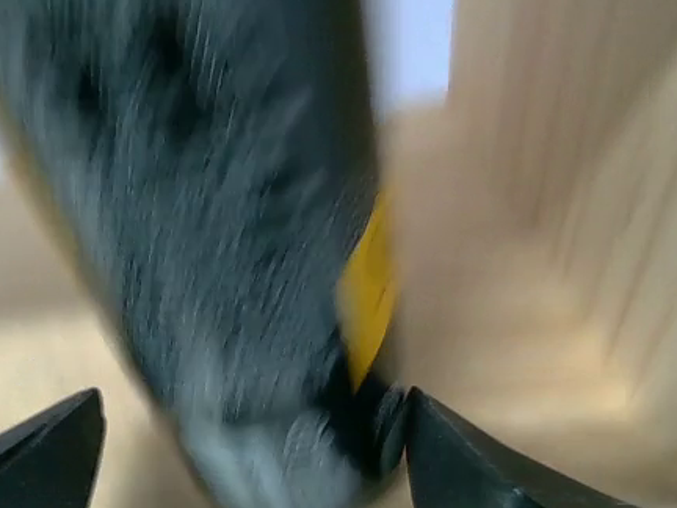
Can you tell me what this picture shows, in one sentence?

A blurry close-up of a dark grey-teal, fabric-like item with a bit of yellow, seen between dark gripper fingers against a pale tan background.

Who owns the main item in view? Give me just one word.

Unknown

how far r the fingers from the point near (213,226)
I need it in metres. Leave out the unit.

0.075

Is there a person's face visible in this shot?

No, no face is visible.

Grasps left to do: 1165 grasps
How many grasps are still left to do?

1165 grasps

